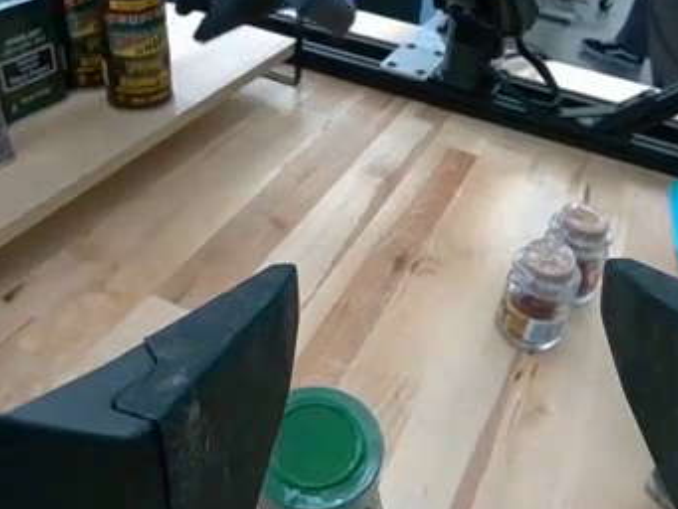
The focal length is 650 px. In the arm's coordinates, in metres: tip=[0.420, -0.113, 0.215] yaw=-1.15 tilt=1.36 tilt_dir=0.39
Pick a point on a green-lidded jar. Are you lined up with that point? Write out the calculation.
Green-lidded jar: pixel (321, 454)
Where the gripper would land if it went straight down: below the image
Error right in the image: about -0.017 m
Error up in the image: about 0.044 m
Image right, in the arm's axes = (cos(yaw), sin(yaw)) = (cos(-1.15), sin(-1.15)) = (0.408, -0.913)
Image up, in the arm's axes = (-sin(yaw), cos(yaw)) = (0.913, 0.408)
Move = error right * image right + error up * image up = -0.017 * (0.408, -0.913) + 0.044 * (0.913, 0.408) = (0.033, 0.033) m
Goal = tip + move = (0.420, -0.113) + (0.033, 0.033) = (0.453, -0.080) m
Length of the move = sqrt(0.033^2 + 0.033^2) = 0.047 m
Lined up (within 0.02 m)? 0.047 >= 0.02, so no
